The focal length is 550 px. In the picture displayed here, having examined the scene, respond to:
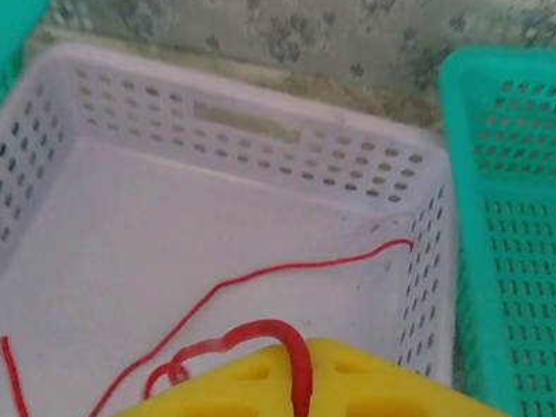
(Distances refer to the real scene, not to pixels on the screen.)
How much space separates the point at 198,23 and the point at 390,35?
145mm

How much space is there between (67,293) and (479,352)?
9.06 inches

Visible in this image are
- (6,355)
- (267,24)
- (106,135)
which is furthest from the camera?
(267,24)

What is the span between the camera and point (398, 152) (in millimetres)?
325

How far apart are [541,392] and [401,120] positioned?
214 millimetres

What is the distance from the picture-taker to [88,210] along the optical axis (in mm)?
358

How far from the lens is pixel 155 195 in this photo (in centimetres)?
36.9

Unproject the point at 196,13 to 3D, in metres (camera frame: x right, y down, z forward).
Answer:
(-0.060, -0.146, 0.402)

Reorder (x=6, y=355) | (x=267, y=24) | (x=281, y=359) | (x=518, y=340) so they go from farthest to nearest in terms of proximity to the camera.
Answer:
(x=267, y=24) → (x=518, y=340) → (x=6, y=355) → (x=281, y=359)

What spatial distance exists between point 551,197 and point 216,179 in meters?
0.246

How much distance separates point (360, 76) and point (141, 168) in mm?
186

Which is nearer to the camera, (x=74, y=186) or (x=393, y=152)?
(x=393, y=152)

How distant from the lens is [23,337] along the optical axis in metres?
0.318

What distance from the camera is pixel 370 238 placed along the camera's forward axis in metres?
0.372

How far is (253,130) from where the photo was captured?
1.116 ft

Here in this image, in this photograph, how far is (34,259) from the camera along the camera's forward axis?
339 mm

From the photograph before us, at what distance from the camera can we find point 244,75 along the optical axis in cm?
43.3

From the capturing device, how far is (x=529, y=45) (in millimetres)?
380

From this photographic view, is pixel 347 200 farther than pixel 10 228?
Yes

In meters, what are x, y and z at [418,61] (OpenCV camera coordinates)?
(0.107, -0.113, 0.409)

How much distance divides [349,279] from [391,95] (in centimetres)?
16.9

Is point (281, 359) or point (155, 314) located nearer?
point (281, 359)

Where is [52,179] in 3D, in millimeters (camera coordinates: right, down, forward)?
(-146, -19, 363)
